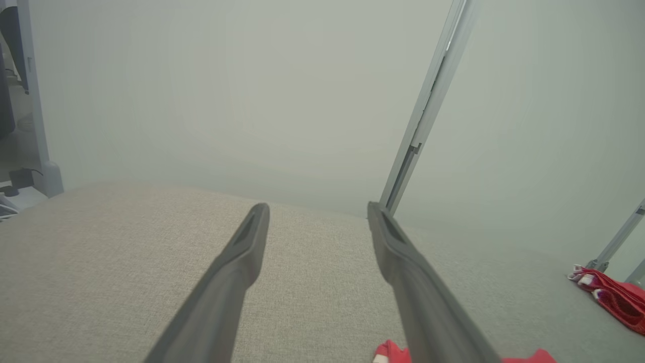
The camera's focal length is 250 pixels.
* **more remote of pixel x=50, y=157 and pixel x=202, y=34:** pixel x=50, y=157
* **more remote of pixel x=356, y=56 and pixel x=368, y=341:** pixel x=356, y=56
* **more remote of pixel x=51, y=347 and pixel x=214, y=56:** pixel x=214, y=56
* **pixel x=357, y=250 distance from viewpoint:** 366 millimeters
* **pixel x=214, y=56 to pixel x=368, y=341 straight line:** 631 millimeters
